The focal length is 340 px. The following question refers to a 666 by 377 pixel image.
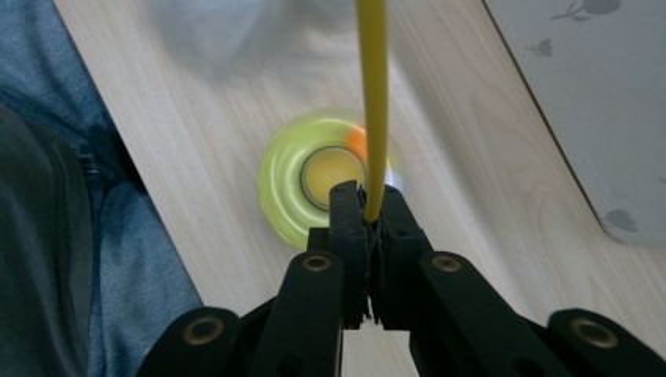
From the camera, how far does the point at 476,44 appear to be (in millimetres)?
257

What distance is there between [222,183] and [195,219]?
0.031m

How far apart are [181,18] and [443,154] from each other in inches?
8.49

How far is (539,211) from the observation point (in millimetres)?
252

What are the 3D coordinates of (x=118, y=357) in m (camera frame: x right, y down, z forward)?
(-0.153, 0.121, 0.242)

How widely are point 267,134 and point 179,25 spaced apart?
10.2 centimetres

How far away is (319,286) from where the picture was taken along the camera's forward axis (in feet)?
0.217

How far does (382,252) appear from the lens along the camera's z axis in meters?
0.084

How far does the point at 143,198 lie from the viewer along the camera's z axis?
29.4 cm

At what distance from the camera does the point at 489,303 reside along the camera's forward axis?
60 millimetres

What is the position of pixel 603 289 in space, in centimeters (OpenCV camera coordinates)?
(20.1, 7.5, 25.1)

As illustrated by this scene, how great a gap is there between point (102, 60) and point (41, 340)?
0.197 m

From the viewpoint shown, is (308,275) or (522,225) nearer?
(308,275)

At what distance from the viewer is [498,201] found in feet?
0.822

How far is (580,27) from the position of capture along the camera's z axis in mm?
193

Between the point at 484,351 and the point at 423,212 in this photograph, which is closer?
the point at 484,351

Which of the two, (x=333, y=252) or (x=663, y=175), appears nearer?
(x=333, y=252)
